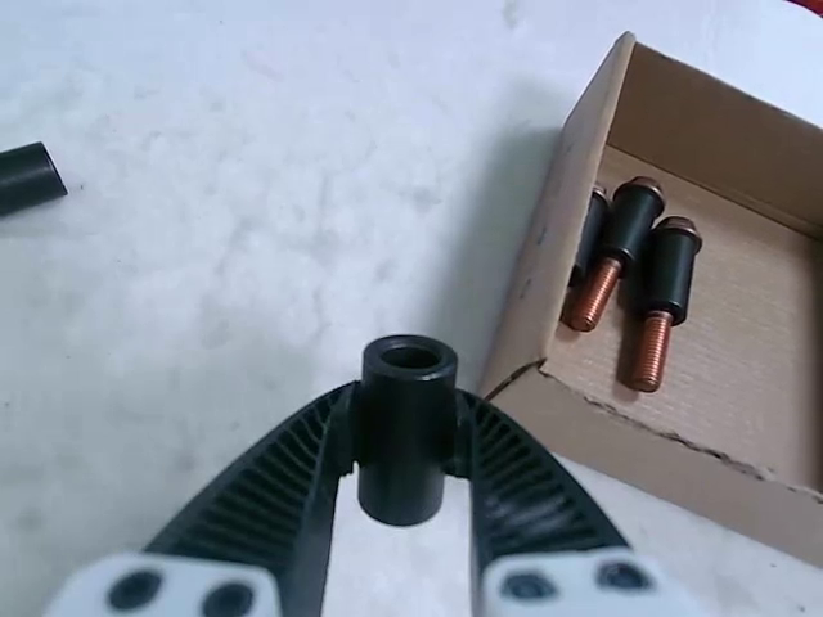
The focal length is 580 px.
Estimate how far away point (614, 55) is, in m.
0.217
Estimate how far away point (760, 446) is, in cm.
20.8
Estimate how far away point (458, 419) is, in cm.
12.2
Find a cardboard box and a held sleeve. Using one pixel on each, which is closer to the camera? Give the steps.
Cardboard box: at (566, 230), depth ≈ 17.4 cm
Held sleeve: at (408, 436), depth ≈ 11.7 cm
Compare the depths: 11.7 < 17.4
Closer to the camera: held sleeve
